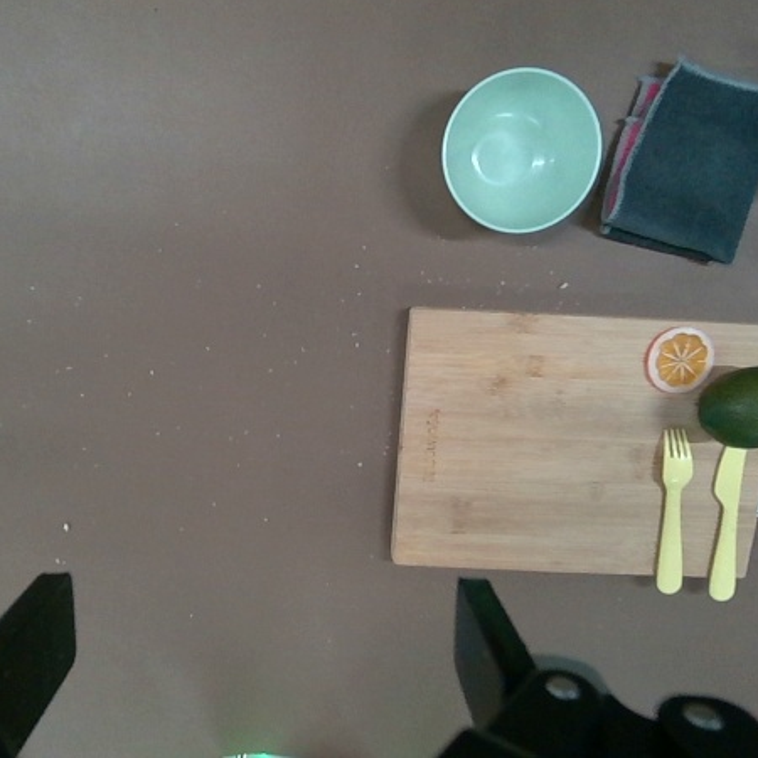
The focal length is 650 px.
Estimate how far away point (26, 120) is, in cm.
53.8
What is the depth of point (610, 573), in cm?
59.5
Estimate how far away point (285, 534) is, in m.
0.609
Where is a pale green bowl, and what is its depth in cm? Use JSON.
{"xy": [521, 152], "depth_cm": 52.2}
